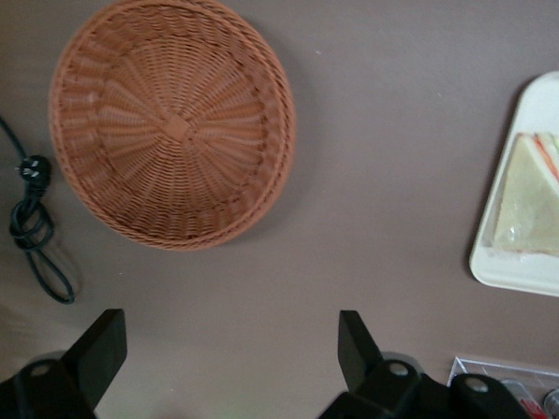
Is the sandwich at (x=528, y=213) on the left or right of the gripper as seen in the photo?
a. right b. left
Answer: a
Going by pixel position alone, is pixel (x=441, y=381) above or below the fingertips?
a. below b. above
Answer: a
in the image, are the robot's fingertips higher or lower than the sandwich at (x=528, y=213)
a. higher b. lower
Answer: b
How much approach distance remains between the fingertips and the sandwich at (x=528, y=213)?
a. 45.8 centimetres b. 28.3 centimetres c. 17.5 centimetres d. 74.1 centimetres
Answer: b
